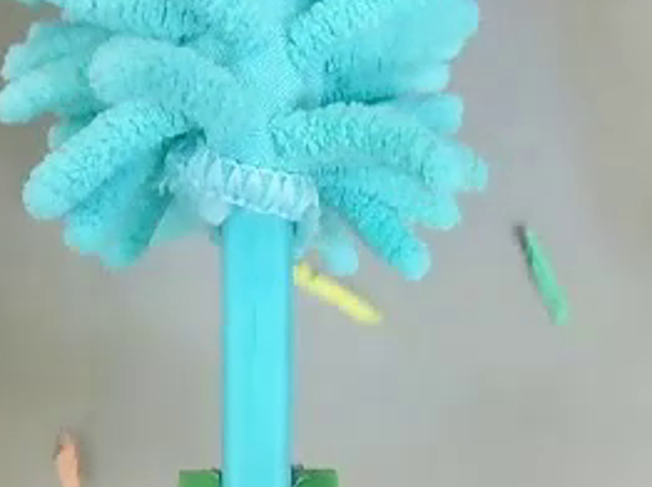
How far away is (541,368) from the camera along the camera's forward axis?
272mm

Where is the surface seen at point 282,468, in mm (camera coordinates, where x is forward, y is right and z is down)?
(123, -6, 31)

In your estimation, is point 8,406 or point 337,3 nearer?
point 337,3

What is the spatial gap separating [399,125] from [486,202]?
0.14 m

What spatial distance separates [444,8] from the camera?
0.12 meters

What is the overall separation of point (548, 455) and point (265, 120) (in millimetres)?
199

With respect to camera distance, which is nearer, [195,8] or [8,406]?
[195,8]

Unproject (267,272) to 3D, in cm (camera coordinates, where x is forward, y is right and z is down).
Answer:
(12.1, -0.8, 0.4)

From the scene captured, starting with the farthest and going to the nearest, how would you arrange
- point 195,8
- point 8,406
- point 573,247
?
point 573,247, point 8,406, point 195,8

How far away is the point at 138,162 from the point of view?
0.382 ft

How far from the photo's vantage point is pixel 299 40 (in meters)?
0.12

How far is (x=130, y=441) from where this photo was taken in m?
0.23

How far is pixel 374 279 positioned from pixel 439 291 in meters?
0.02

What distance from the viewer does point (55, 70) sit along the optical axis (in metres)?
0.12

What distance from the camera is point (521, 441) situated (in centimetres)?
27.3

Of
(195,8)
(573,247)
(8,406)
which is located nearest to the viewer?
(195,8)

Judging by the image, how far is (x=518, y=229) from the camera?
10.28 inches

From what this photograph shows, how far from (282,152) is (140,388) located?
0.12 m

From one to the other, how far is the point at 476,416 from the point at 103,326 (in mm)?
115

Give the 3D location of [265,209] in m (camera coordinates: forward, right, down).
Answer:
(0.118, -0.008, -0.004)

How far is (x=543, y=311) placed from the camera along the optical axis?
269 millimetres

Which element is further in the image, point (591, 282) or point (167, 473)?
point (591, 282)
